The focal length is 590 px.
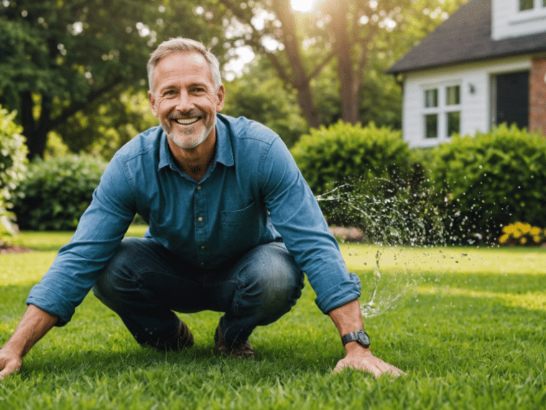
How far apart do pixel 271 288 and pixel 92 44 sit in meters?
20.5

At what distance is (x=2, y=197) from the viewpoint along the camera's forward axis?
31.4 feet

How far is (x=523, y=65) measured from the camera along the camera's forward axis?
13514 millimetres

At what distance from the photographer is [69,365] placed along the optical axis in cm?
285

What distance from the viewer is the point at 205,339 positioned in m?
3.64

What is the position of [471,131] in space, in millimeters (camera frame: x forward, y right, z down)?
(14668, 4941, -1832)

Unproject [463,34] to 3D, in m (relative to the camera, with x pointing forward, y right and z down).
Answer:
(15.93, 5.15, -4.61)

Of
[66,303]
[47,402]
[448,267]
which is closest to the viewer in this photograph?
[47,402]

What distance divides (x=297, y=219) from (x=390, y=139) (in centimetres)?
896

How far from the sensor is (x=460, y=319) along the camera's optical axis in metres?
4.12

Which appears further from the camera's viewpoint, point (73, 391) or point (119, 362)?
point (119, 362)

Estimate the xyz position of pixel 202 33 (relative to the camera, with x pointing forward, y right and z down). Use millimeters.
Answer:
(21985, -2590, -6339)

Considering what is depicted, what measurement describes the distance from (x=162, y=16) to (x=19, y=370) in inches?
803

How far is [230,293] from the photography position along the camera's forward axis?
297 centimetres

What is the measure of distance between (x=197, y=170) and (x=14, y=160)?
7583 millimetres

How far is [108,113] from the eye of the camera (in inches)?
1065

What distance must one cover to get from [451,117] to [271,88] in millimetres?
17490

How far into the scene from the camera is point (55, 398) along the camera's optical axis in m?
2.14

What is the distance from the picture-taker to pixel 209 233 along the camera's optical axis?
2892 millimetres

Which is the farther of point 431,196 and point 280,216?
point 431,196

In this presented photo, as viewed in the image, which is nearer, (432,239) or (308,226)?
(308,226)

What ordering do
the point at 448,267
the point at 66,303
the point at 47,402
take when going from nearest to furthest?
the point at 47,402 → the point at 66,303 → the point at 448,267

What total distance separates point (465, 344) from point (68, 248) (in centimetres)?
217
